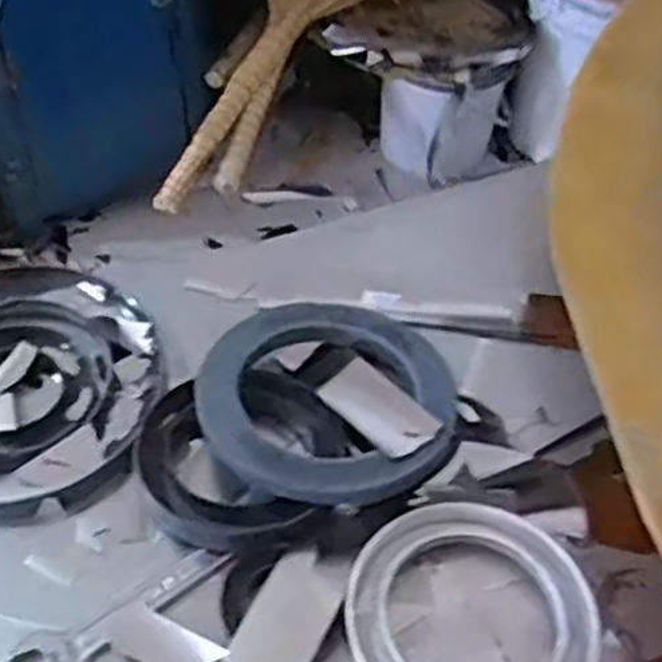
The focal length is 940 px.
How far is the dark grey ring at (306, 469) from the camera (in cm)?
57.3
